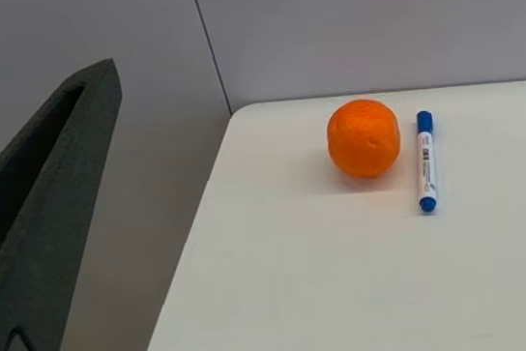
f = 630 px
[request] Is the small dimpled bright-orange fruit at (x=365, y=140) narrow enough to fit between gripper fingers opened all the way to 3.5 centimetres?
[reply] No
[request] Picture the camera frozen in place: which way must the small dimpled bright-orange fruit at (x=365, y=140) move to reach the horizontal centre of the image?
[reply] left
